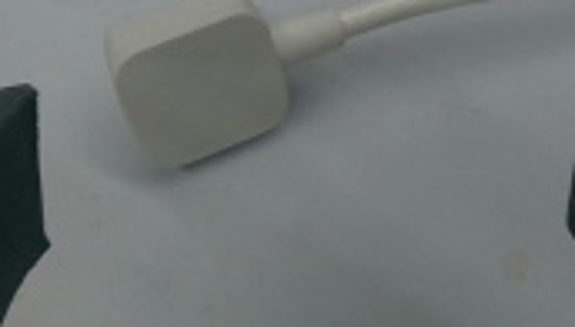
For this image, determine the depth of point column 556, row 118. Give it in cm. 17.7
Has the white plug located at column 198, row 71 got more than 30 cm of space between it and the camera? nope
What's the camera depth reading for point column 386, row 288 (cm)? 16.5
